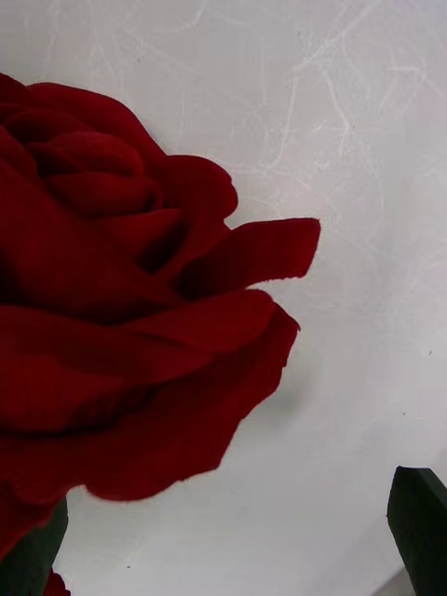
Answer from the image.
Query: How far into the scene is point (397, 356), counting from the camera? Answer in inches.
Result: 5.2 in
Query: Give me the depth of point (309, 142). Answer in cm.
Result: 9.5 cm
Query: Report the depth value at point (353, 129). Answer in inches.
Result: 3.8 in
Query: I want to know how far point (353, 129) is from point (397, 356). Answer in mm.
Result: 80 mm
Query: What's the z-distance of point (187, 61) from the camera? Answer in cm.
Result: 8.4 cm
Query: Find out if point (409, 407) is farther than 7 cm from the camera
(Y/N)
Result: Y
